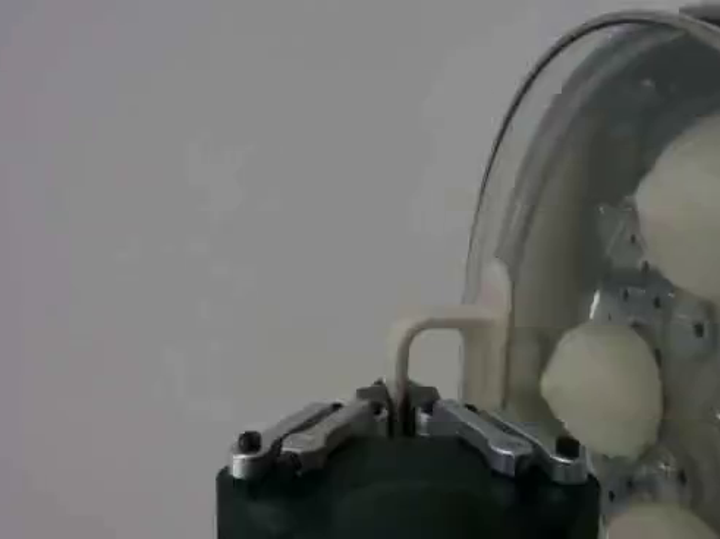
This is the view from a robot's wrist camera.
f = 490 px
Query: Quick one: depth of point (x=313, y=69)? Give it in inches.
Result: 18.8 inches
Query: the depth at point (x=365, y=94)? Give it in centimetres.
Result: 48.4 centimetres
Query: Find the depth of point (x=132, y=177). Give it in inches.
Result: 19.4 inches
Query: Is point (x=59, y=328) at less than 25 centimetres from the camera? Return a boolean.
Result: false
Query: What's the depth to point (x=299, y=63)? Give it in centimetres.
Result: 47.5 centimetres
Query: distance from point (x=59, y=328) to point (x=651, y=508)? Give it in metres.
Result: 0.552 metres
